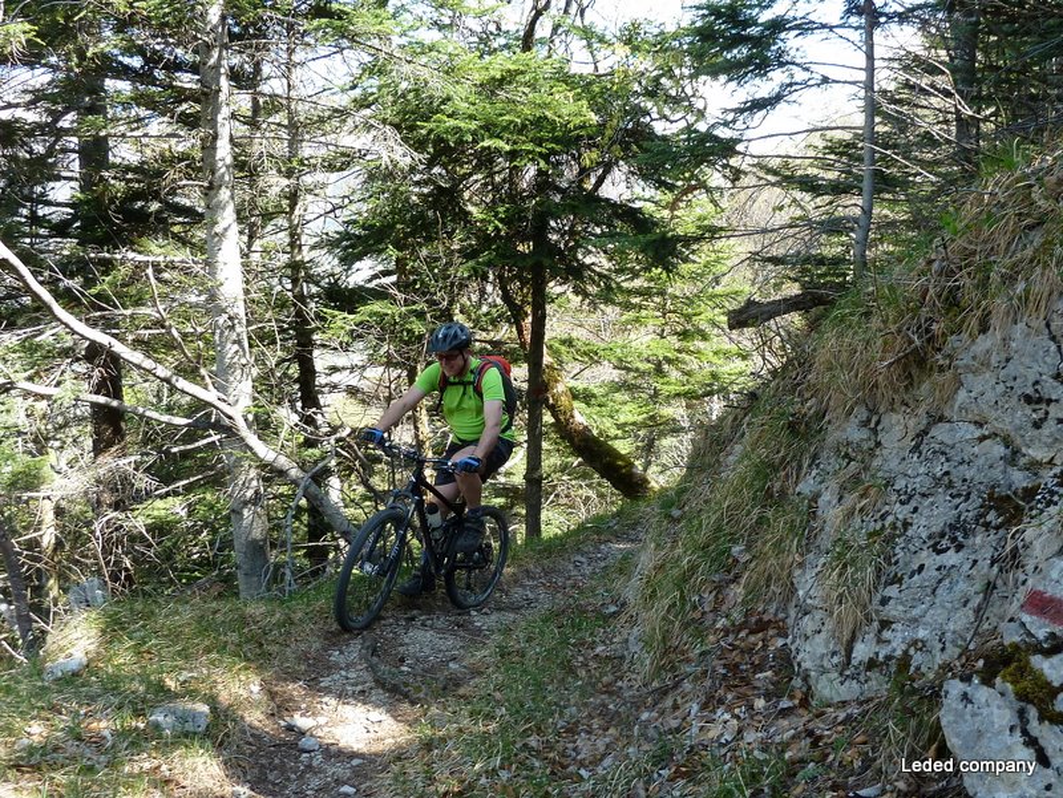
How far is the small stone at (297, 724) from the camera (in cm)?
510.5
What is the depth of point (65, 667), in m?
4.834
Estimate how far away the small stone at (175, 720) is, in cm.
445.7
